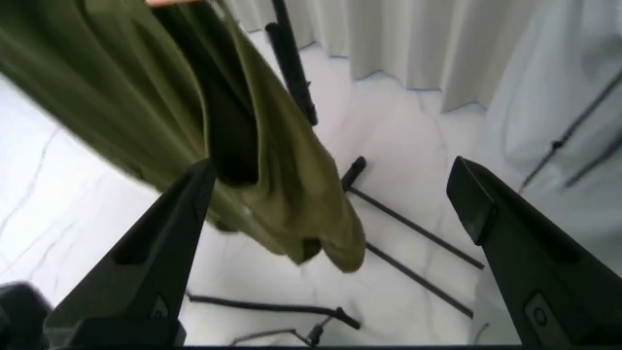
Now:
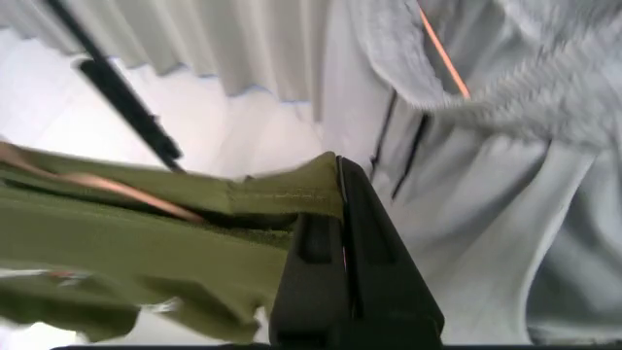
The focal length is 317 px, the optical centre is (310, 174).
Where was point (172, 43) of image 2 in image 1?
[312, 21]
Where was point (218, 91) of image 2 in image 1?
[346, 72]
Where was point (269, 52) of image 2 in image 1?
[409, 36]
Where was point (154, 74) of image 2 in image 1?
hidden
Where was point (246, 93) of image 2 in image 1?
[371, 78]
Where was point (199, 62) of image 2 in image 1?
[333, 43]
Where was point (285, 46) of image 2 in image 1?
[427, 31]
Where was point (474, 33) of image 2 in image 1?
out of view
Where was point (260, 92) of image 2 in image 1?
[386, 78]
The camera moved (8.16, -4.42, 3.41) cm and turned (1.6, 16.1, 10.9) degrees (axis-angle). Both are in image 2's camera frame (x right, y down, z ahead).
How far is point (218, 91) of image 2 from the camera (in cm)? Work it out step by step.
In image 1: (346, 72)
Lens distortion: small
With the camera's turn undone = (346, 72) rotated by (-1.6, -16.1, -10.9) degrees = (237, 84)
Shift in x = 237 - 218 = 19 px
Pixels from centre = 237 - 310 = -73 px
Depth = (focal length × move right - pixels from centre × move ahead) / shift = (317 × 8.16 - (-73) × 3.41) / 19 = (2586.72 - (-248.93)) / 19 = 2835.65 / 19 = 149.2 cm
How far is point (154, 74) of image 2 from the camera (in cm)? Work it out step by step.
In image 1: hidden, so can't triangulate
Depth ≈ 154.7 cm
